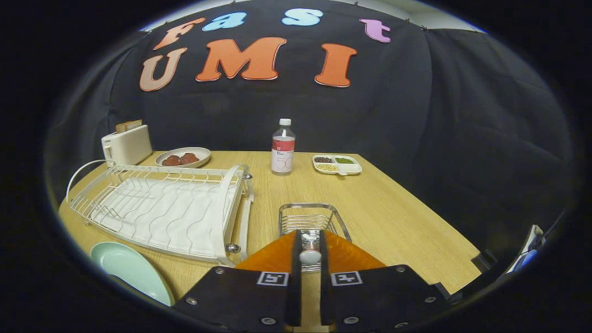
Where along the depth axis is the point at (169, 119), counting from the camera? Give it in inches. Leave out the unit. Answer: 25.5
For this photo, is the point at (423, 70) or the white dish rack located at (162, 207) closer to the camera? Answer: white dish rack located at (162, 207)
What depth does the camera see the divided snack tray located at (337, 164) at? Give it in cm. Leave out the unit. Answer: 56.1
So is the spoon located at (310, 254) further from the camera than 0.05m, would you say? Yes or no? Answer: Yes
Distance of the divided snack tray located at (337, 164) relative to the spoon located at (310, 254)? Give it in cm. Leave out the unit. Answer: 47.9
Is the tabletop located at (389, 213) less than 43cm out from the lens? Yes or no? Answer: Yes
